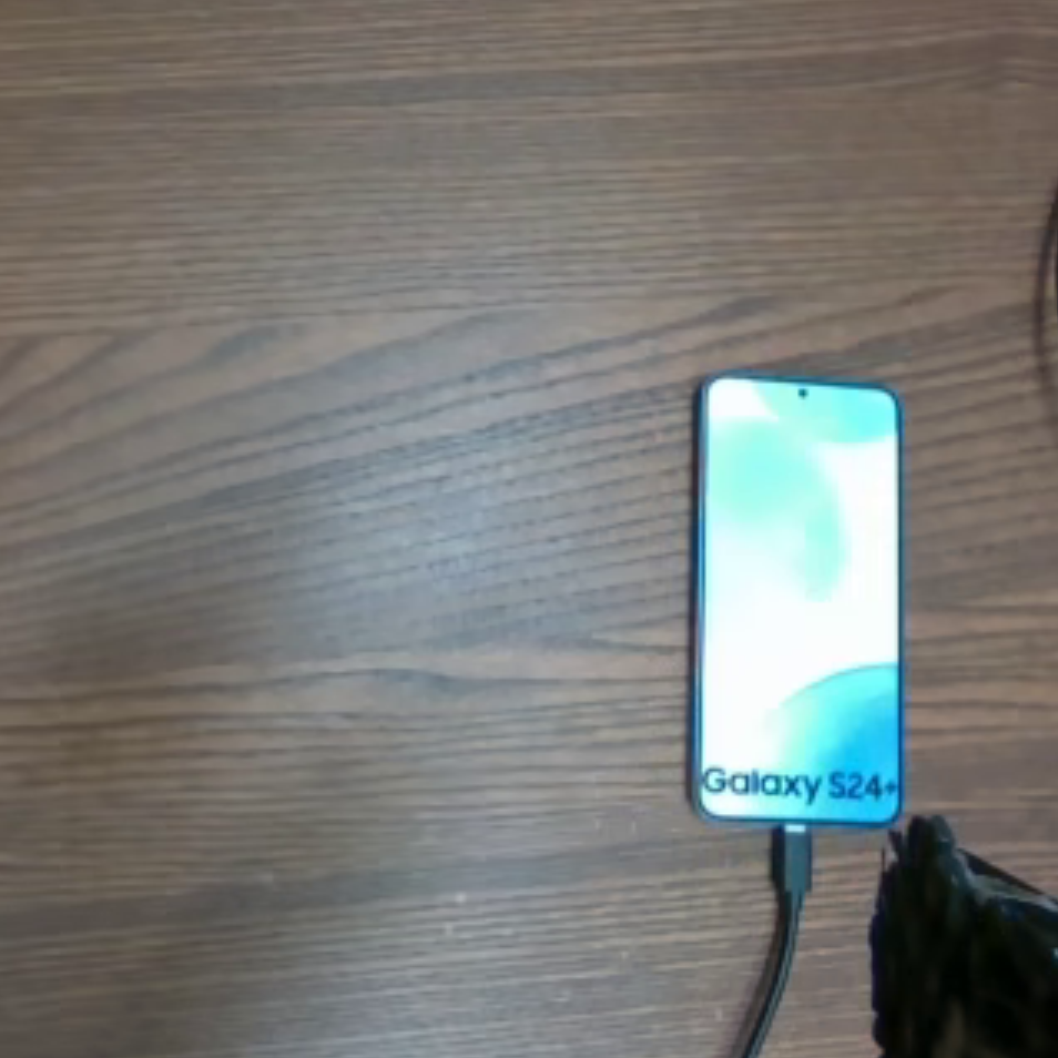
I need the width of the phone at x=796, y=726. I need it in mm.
75 millimeters
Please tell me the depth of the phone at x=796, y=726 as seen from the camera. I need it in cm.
37.7 centimeters
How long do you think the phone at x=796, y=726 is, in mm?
157 millimeters
